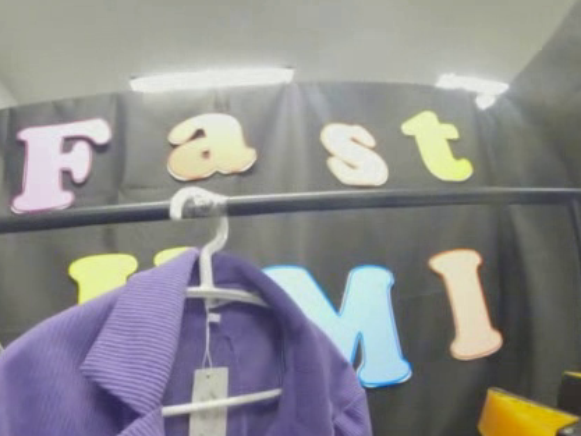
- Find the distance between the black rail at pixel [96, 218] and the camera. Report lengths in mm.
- roughly 361 millimeters
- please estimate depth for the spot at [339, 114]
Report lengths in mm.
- roughly 1321 millimeters
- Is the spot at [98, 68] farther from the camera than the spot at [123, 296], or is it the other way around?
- the spot at [98, 68]
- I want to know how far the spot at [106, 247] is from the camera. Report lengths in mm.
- roughly 1000 millimeters
